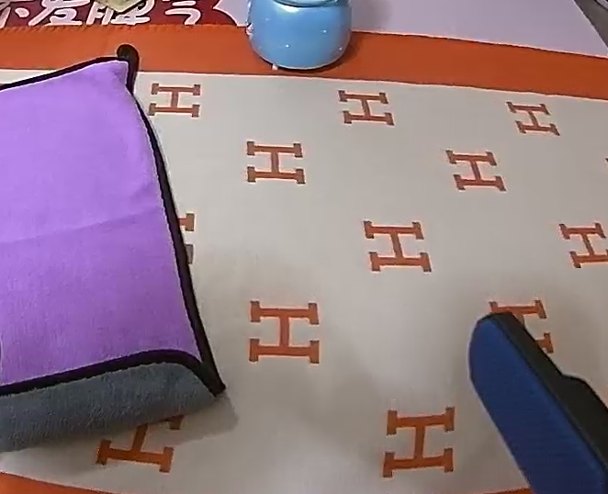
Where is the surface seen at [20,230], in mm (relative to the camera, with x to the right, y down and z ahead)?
(-215, -7, 391)

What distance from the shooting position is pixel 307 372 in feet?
1.202

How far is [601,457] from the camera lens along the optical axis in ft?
0.250

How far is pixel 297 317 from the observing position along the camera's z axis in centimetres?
38.7

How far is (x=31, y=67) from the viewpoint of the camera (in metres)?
0.496

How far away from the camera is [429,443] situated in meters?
0.346

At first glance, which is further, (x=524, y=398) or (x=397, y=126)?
(x=397, y=126)

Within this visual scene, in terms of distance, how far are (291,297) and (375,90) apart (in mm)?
235

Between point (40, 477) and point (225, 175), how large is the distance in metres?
0.270

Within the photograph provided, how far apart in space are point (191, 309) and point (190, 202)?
95mm

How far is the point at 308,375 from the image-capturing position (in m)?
0.366

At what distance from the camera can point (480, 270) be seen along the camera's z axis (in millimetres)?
422

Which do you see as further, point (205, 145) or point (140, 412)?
point (205, 145)

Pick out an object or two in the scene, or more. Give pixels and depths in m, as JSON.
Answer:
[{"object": "orange-patterned tablecloth", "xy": [417, 254], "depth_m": 0.425}]

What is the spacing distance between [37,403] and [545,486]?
30.5 centimetres

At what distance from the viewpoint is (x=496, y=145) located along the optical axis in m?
0.497

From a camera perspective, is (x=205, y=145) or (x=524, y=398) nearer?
(x=524, y=398)

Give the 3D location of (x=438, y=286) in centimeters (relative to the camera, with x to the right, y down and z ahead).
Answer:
(10.0, 3.1, 41.1)
